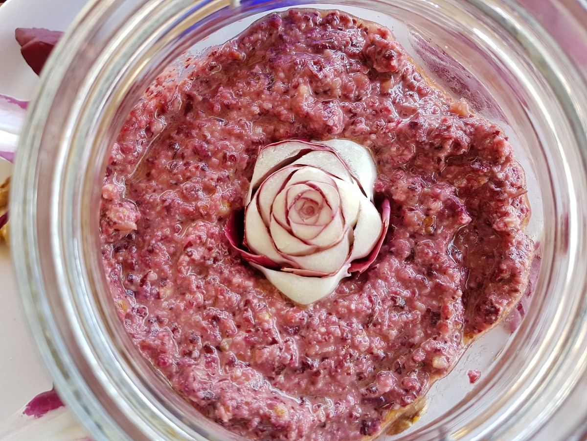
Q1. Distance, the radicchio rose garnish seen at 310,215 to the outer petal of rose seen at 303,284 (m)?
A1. 0.013 m.

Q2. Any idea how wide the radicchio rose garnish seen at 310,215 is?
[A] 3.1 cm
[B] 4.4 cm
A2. A

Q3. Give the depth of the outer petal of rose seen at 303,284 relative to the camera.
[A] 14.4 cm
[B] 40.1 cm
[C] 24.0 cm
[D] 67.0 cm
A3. A

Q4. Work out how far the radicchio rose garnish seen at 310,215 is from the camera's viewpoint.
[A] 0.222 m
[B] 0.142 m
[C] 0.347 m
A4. B

